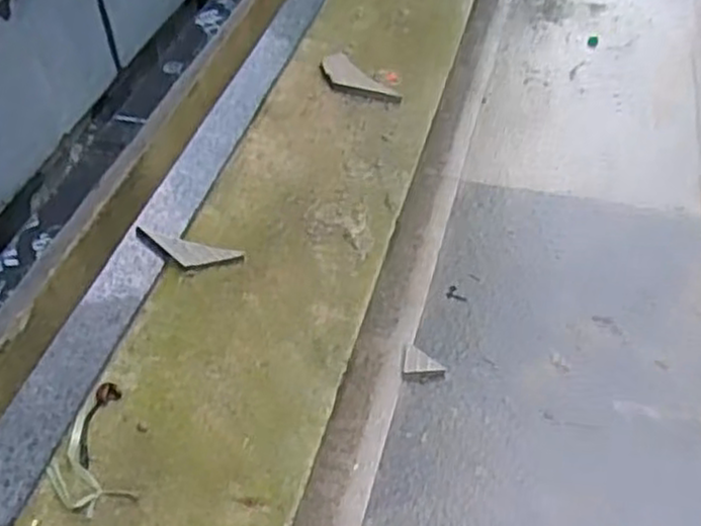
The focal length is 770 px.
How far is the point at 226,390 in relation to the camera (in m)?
1.14

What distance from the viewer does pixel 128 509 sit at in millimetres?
1017

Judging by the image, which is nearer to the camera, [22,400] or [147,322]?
[22,400]

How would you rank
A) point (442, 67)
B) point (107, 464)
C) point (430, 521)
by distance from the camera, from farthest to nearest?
point (442, 67)
point (430, 521)
point (107, 464)

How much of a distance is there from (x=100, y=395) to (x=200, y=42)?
2.467ft

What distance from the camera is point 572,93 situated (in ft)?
7.14

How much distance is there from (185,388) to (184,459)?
11.4cm

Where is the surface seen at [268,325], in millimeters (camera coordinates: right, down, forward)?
(-130, 99, 1221)

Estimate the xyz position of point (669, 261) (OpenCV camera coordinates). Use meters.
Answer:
(0.717, -0.003, 1.754)

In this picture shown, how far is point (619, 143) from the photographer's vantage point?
2.01m

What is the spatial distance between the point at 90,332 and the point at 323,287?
372mm

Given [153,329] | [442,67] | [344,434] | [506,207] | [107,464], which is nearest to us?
[107,464]

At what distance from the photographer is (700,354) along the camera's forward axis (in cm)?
158.1

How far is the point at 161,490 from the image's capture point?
1.04 m

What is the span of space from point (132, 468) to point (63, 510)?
10.1cm

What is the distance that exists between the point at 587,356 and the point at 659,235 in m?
0.41

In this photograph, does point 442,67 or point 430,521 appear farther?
point 442,67

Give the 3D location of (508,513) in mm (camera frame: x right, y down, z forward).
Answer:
(278, 442, 1367)

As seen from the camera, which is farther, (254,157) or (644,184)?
(644,184)

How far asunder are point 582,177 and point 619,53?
552 mm

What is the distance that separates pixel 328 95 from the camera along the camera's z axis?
1626 millimetres

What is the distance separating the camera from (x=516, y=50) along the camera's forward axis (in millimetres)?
2322

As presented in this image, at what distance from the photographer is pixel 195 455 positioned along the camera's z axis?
3.506 ft
